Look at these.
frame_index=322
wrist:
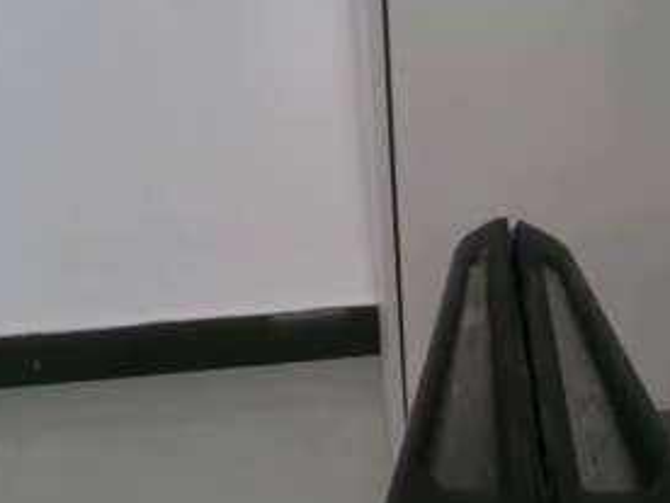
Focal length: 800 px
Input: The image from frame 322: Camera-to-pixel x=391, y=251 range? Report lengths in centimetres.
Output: Close to 44.0 cm.
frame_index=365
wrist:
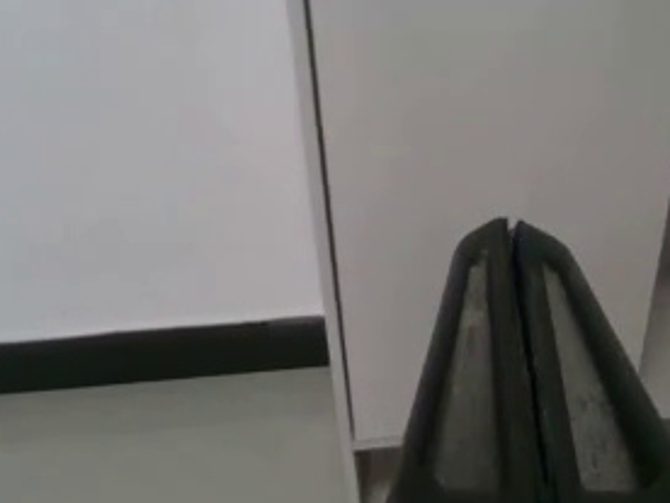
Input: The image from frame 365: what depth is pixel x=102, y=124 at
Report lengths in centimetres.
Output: 62.0 cm, roughly.
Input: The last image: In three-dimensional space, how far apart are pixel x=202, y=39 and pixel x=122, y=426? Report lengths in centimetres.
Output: Around 32.8 cm, point to point.
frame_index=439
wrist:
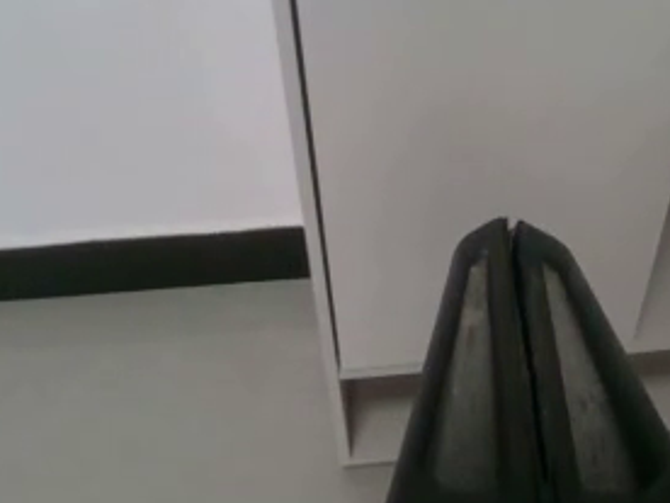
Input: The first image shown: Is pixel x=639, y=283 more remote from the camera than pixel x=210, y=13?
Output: no
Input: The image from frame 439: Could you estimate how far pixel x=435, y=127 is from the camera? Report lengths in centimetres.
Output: About 37.6 cm from the camera.
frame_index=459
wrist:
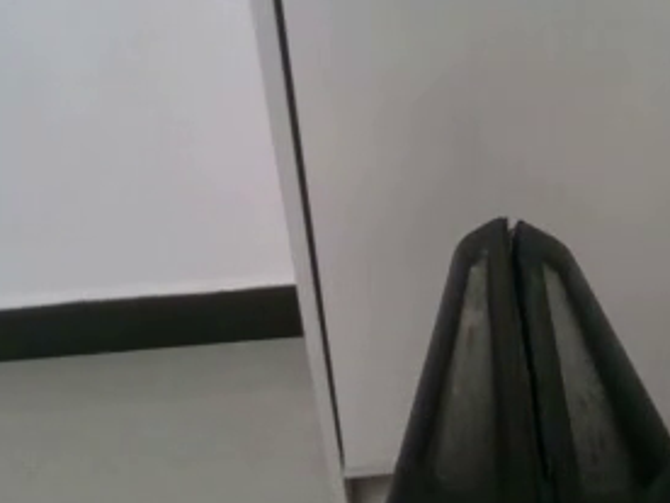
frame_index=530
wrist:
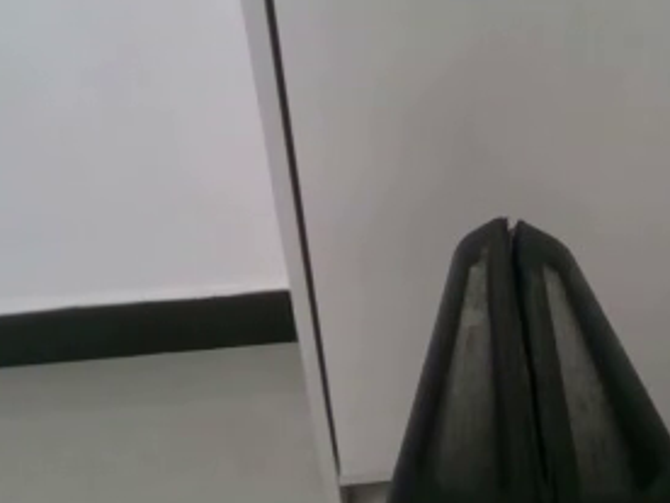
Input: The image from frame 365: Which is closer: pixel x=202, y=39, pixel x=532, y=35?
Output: Should be pixel x=532, y=35.
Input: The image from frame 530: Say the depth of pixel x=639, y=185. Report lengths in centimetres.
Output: Close to 30.2 cm.
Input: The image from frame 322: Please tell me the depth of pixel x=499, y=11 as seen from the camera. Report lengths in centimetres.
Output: 37.1 cm or so.
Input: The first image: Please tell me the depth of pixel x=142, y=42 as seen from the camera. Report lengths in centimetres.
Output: 59.6 cm, roughly.
